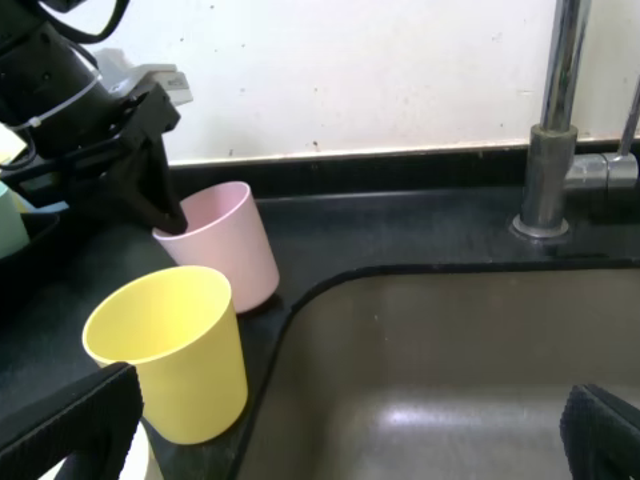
I'm trying to figure out which is farther from the gripper's fingertips, the faucet or the pink cup at (x=222, y=244). Which is it?
The faucet.
Keeping the faucet where it is, which way must the yellow cup at (x=162, y=327) be moved to reach it, right or left?
Right.
Should the yellow cup at (x=162, y=327) go down or up in the frame in order to reach the faucet?
Up.
